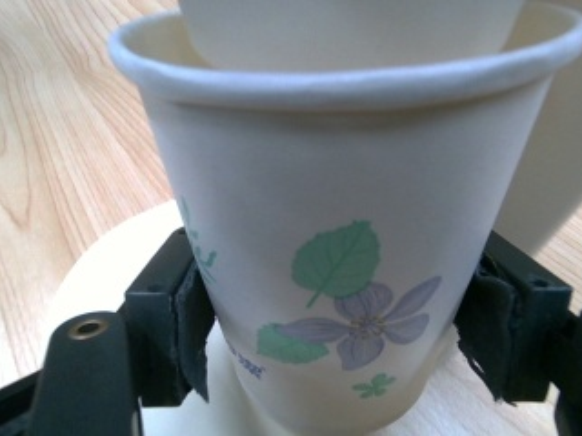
Not the pixel distance, the real one: how far is the lowest cup @ (348, 264) from the spot at pixel (79, 169)? A rough figure will do. -> 16 centimetres
Not the pixel distance, the real one: how far is the spot at pixel (430, 244) from the spot at pixel (217, 358)? A rough figure will do. -> 7 centimetres
Not the pixel distance, the real one: how far is the spot at pixel (22, 356) from the spot at pixel (202, 53)? A rough figure will do. -> 11 centimetres
Not the pixel distance, the real one: how far is the spot at pixel (20, 237) from the spot at pixel (2, 128)? A rough figure will do. -> 8 centimetres
Tell me how far into the scene the spot at pixel (202, 53) sits, measured from the camera. A rough figure will do. -> 6 centimetres
Camera-to-spot at pixel (22, 356) range? A rough figure will do. -> 12 centimetres
From the viewpoint of this shot, is the lowest cup @ (348, 264) under 2 centimetres away? True or false? -> False
Please tell me the depth of the spot at pixel (20, 237) as seen from the camera. A rough figure will do. -> 15 centimetres
